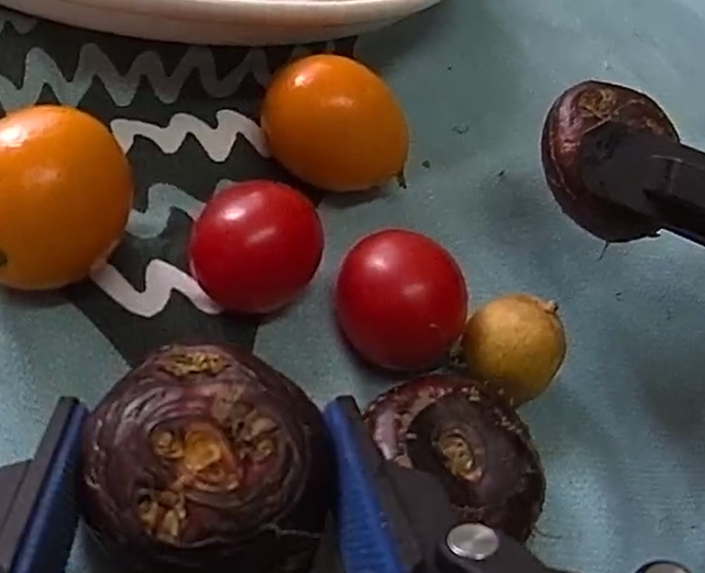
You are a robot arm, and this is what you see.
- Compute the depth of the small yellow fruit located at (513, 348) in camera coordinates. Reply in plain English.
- About 0.149 m.
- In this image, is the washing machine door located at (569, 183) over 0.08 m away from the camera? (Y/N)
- I don't see any washing machine door in this image.
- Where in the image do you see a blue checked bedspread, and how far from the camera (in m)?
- No blue checked bedspread in view, so I can't say.
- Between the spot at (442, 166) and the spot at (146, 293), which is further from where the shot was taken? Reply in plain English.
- Farther: the spot at (442, 166)
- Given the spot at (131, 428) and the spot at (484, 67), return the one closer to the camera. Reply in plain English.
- the spot at (131, 428)
